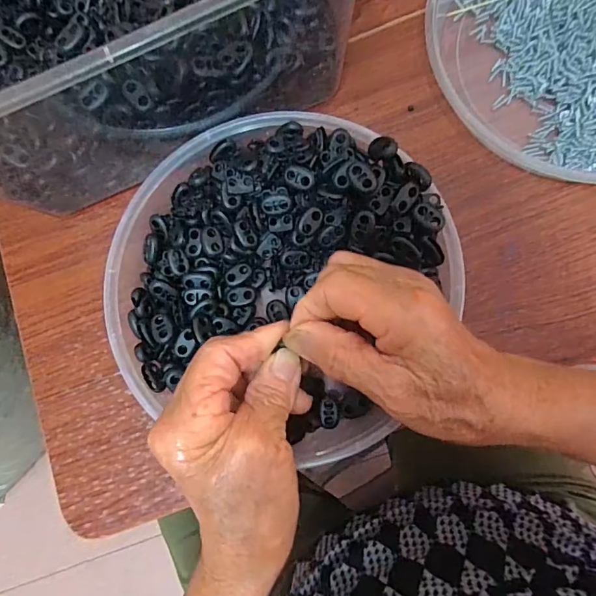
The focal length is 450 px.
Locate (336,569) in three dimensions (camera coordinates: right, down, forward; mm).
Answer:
(28, 193, 320)

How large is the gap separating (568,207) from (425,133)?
114mm

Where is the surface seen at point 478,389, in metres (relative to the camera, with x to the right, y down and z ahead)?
(0.078, 0.040, 0.195)

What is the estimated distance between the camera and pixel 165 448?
187 millimetres

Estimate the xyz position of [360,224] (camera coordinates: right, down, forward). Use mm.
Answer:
(40, -47, 286)

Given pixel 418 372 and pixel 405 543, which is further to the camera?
pixel 405 543

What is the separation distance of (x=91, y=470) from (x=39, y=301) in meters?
0.132

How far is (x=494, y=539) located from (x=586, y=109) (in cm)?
30.2

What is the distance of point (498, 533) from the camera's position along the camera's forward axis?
306 mm

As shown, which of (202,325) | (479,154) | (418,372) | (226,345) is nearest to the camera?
(418,372)

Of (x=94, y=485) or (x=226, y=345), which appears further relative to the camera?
(x=94, y=485)

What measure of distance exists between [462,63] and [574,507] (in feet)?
1.212

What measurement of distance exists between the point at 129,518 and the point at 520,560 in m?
0.259

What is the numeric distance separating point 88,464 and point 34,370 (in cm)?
8.3

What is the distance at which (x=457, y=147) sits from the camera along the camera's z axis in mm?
333

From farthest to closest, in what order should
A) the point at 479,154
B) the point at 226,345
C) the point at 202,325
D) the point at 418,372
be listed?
1. the point at 479,154
2. the point at 202,325
3. the point at 226,345
4. the point at 418,372

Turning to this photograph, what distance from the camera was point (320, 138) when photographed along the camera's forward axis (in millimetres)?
293

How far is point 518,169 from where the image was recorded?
32.7 centimetres

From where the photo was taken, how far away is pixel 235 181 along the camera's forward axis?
0.995 feet

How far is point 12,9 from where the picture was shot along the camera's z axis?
0.365m

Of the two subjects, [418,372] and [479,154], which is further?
[479,154]

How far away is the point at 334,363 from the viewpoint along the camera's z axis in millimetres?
208

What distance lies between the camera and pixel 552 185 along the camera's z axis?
32.3cm
